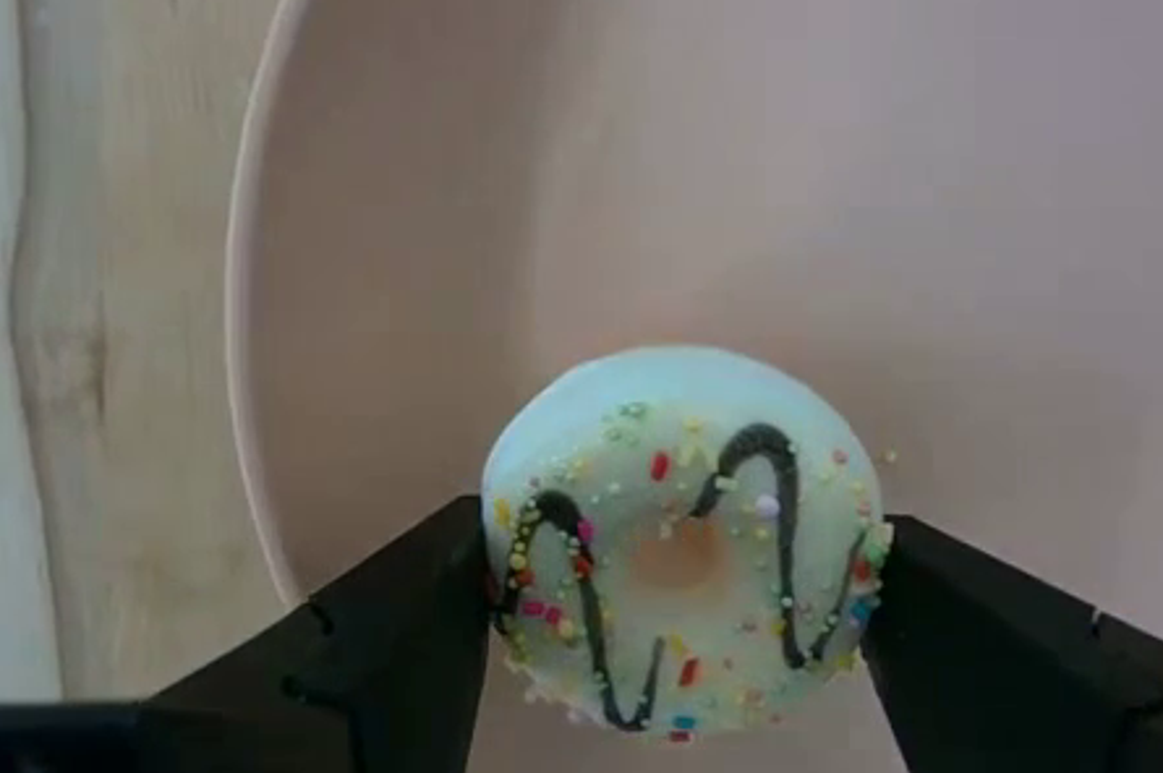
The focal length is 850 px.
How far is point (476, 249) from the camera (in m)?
0.104
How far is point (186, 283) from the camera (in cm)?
11.2
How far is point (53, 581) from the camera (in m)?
0.124
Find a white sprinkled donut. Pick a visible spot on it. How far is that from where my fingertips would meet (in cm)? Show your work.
Where the fingertips would meet: pixel (684, 540), depth ≈ 11.0 cm
White sprinkled donut: pixel (688, 536), depth ≈ 8.3 cm
Ahead = object depth - fingertip depth = 8.3 - 11.0 = -2.7 cm
Right of the fingertips ≈ -0.2 cm
Down from the fingertips ≈ -0.5 cm
Total distance = sqrt(ahead^2 + right^2 + down^2) = sqrt((-2.7)^2 + (-0.2)^2 + (-0.5)^2) = 2.8 cm
